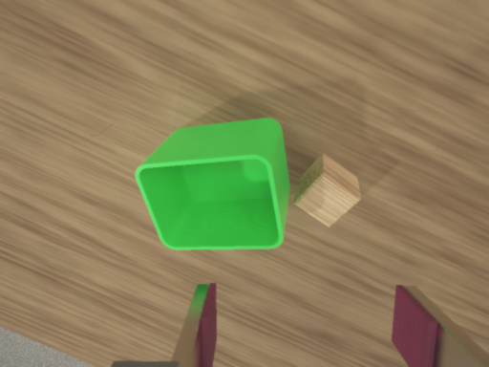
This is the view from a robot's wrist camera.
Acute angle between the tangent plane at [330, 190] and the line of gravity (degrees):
90°
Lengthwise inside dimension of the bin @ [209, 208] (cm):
7.3 cm
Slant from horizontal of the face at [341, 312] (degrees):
0°
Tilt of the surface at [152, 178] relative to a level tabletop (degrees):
90°
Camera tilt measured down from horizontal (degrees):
57°
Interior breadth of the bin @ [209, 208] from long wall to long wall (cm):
5.6 cm
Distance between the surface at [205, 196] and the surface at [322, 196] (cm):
9.0 cm
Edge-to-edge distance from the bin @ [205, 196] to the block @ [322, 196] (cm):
0.5 cm
